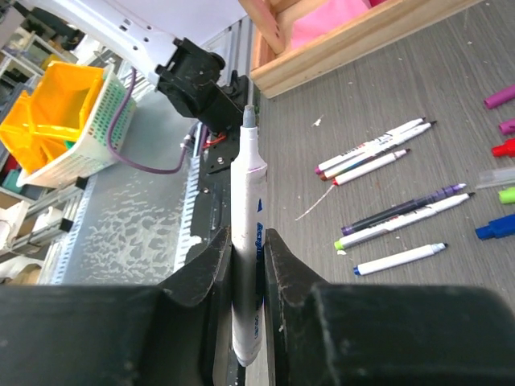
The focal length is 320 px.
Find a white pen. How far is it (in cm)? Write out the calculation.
Pixel: (430, 249)
Opposite edges: (354, 272), (447, 245)
Apparent size = sqrt((447 - 354)**2 + (272 - 245)**2) = 97 px
True size ~ 8.5 cm
Distance from the camera = focal length * true size / apparent size = 320 * 8.5 / 97 = 28.0 cm
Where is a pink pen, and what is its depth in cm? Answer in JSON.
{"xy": [492, 104], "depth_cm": 30.0}
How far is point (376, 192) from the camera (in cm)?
33.8
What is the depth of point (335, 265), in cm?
32.8
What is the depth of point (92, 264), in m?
0.605
